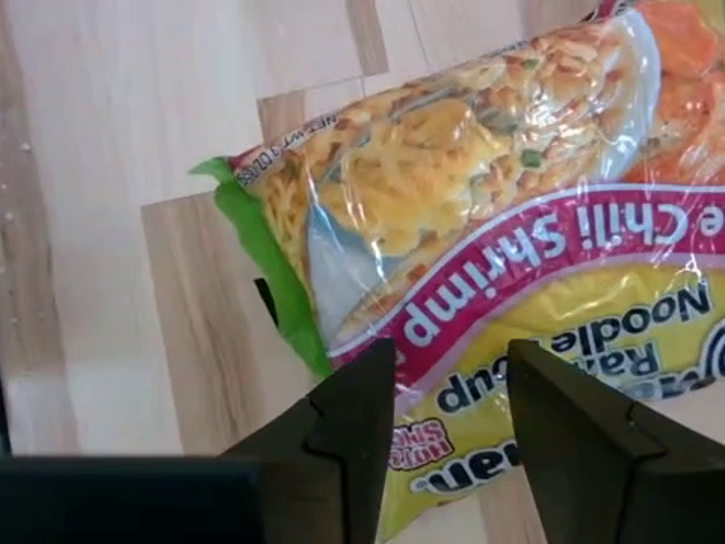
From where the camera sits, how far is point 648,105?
4.11 inches

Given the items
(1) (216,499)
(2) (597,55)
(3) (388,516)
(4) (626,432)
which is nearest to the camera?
(1) (216,499)

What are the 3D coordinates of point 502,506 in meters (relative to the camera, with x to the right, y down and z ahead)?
(0.043, 0.072, 0.146)

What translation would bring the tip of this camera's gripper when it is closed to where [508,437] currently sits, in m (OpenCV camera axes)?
(0.015, 0.021, 0.007)

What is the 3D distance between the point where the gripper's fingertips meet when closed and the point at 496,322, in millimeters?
12

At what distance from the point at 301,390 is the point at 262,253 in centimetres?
5.1

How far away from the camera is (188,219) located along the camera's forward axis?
0.16 metres

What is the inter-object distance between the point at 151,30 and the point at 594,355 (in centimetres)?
17.0

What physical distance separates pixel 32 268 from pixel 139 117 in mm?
61

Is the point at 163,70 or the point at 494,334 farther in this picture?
the point at 163,70

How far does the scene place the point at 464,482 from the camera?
0.12m

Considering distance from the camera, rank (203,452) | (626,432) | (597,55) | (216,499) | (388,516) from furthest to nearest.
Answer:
(203,452), (388,516), (597,55), (626,432), (216,499)

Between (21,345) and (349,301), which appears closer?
(349,301)

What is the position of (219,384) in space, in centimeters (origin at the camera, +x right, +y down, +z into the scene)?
(-4.5, 3.6, 16.0)

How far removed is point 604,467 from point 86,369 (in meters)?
0.16

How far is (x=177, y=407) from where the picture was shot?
161 millimetres

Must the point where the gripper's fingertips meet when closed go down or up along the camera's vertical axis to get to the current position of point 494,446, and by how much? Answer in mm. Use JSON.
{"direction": "down", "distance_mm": 23}

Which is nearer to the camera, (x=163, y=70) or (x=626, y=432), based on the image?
(x=626, y=432)

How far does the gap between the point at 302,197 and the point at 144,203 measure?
75 mm

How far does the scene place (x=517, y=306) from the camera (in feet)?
0.35

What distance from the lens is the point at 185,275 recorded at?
0.536ft

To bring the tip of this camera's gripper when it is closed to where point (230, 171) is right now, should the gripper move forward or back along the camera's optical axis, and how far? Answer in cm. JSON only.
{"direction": "forward", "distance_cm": 2.2}

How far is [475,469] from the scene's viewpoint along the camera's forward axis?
0.12 meters

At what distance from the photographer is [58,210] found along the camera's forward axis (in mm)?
170

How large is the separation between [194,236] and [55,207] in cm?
4.8

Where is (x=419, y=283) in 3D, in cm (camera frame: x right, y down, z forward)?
(1.3, 0.3, 11.1)

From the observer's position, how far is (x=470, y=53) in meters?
0.15
